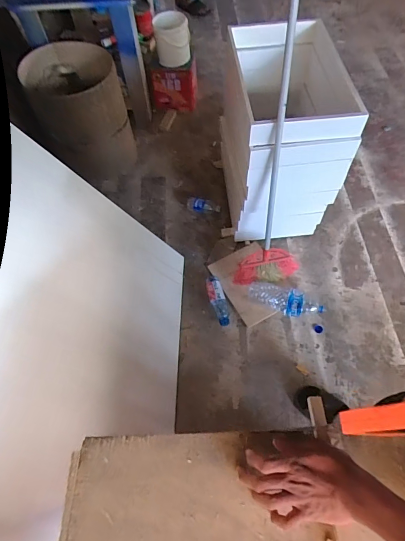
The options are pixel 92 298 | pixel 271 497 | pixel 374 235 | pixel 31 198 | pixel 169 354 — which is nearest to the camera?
pixel 271 497

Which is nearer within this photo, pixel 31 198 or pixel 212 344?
pixel 31 198

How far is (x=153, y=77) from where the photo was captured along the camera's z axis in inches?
73.12

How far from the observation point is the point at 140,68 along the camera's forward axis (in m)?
1.763

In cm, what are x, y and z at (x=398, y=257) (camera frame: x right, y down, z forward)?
(85.3, -5.8, 156.0)

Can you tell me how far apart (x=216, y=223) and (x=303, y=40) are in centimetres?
79.7

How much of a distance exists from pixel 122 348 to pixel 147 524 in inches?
28.20

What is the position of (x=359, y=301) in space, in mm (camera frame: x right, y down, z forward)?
(640, 128, 1462)

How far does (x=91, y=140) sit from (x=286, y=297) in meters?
1.096

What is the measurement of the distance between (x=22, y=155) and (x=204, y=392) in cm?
98.4

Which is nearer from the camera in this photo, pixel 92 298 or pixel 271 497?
pixel 271 497

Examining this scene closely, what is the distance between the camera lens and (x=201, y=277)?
154.3cm

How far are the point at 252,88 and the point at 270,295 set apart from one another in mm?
887

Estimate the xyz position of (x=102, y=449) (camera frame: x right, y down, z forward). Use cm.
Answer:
(-15.0, 26.9, 54.0)

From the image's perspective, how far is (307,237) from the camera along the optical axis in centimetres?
161.2

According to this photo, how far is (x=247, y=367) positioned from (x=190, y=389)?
0.233 m

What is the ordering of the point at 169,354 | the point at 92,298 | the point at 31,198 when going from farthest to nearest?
the point at 169,354
the point at 92,298
the point at 31,198

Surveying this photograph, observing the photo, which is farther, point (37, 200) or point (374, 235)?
point (374, 235)

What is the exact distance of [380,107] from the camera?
6.638 ft

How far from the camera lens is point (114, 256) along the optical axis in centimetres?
122.7

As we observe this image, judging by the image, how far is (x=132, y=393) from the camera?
1.153 metres

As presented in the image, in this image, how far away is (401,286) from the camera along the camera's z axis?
1495 millimetres

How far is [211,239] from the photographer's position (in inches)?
64.75
